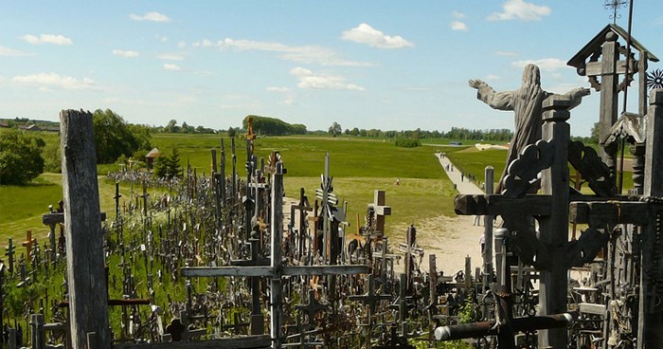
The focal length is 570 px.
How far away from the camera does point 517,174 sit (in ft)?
16.5

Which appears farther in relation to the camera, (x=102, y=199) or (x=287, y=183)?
(x=287, y=183)

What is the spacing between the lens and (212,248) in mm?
14062

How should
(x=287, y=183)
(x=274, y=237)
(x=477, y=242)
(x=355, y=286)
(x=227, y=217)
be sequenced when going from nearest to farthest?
1. (x=274, y=237)
2. (x=355, y=286)
3. (x=227, y=217)
4. (x=477, y=242)
5. (x=287, y=183)

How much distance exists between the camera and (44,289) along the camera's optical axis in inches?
436

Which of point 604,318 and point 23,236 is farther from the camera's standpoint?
point 23,236

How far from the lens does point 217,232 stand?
46.4ft

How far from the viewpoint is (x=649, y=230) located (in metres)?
5.80

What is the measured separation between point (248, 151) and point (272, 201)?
5.65 m

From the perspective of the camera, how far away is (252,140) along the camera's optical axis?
12719mm

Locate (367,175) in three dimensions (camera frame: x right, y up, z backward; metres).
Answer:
(4.44, -0.18, -71.38)

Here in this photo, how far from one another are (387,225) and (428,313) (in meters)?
18.4

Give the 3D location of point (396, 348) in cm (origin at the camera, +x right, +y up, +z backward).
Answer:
(69, -186, -611)

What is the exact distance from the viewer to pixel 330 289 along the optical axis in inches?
425

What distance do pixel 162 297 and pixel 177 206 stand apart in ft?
39.0

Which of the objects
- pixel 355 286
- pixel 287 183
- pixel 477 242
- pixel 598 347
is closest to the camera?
pixel 598 347

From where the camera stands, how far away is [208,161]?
76375mm

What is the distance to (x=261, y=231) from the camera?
1227 centimetres

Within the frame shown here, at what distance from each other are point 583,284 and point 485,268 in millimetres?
2150

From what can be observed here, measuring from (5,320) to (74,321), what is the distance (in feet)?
26.1

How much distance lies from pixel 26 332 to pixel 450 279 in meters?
8.35

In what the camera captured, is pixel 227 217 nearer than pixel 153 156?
Yes

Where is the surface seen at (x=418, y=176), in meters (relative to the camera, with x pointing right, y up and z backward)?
(10.79, -0.29, -71.06)
